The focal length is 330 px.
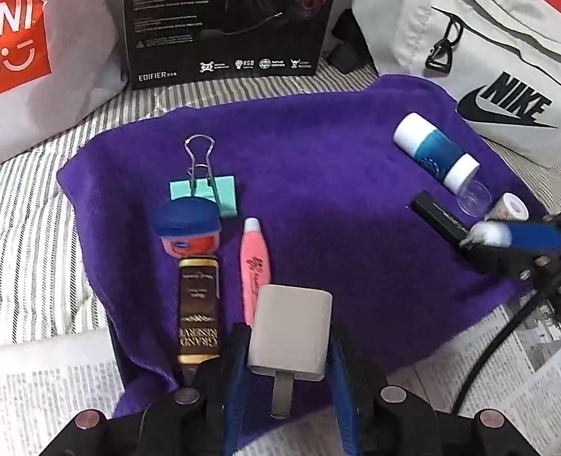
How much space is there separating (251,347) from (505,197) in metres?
0.242

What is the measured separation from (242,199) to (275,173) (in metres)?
0.036

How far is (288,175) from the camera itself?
24.5 centimetres

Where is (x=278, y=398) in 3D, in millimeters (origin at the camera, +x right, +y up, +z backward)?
(-1, -57, -101)

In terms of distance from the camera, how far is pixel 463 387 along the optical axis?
167 millimetres

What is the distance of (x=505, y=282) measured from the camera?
0.655ft

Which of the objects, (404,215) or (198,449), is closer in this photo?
(198,449)

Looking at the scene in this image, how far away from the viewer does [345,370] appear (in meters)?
0.088

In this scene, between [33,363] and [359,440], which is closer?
[359,440]

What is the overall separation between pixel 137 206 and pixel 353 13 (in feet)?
1.115

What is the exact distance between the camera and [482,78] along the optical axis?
0.282m

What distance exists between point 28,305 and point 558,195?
54.7cm

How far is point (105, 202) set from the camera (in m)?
0.177

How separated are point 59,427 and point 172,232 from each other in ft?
0.420

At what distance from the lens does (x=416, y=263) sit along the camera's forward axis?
213mm

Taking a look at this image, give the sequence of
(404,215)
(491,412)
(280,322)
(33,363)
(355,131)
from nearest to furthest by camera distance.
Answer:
(491,412), (280,322), (33,363), (404,215), (355,131)

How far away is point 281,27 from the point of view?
300 mm

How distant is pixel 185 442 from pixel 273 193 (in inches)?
7.31

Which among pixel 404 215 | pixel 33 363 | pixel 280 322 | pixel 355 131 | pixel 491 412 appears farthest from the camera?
pixel 355 131

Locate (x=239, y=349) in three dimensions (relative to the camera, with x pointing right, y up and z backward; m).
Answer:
(-0.013, -0.038, -0.100)

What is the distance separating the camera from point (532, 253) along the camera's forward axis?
0.145 metres

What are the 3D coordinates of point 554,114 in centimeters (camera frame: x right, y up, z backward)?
(32.7, 14.5, -28.0)

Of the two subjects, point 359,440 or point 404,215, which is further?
point 404,215
